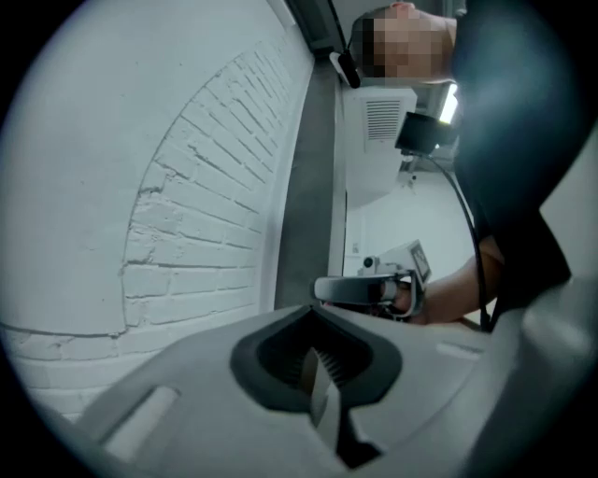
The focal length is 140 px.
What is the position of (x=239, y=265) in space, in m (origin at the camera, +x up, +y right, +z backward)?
(-0.084, -0.185, -0.402)

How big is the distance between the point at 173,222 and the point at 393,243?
10.822 ft

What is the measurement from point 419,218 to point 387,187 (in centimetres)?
104.0

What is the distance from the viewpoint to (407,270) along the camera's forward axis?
148mm

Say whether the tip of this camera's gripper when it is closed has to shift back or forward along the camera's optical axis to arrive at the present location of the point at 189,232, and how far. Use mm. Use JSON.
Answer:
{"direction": "forward", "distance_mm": 149}

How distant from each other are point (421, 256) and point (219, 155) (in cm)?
47.3

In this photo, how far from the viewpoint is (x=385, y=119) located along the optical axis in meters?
1.16

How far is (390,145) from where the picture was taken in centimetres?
151.2

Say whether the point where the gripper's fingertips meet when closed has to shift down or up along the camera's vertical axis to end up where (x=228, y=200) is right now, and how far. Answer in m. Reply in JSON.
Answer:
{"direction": "up", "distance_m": 0.156}

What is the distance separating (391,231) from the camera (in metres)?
2.73

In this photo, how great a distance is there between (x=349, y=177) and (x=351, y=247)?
144.2 cm

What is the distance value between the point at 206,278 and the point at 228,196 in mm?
221

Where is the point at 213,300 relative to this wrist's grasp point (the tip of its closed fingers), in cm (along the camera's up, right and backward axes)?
(-11.0, -23.6, -20.7)

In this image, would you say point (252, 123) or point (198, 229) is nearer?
point (198, 229)

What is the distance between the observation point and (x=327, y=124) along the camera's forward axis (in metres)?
0.59

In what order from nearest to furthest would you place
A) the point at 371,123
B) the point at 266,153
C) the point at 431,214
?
the point at 266,153, the point at 371,123, the point at 431,214

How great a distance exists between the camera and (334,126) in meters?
0.57

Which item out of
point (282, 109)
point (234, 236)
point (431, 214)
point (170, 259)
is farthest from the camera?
point (431, 214)

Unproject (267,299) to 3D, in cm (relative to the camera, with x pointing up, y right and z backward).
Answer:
(-23.4, -12.6, -50.5)

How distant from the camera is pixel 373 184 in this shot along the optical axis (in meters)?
2.54

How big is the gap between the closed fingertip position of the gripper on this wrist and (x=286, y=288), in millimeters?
425

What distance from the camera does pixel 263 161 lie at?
0.47 metres

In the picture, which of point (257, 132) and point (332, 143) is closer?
point (257, 132)

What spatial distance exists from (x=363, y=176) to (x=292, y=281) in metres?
2.54

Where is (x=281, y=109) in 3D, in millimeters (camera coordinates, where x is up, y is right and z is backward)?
(601, -90, -521)

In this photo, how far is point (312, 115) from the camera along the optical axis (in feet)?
2.10

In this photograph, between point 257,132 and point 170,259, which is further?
point 257,132
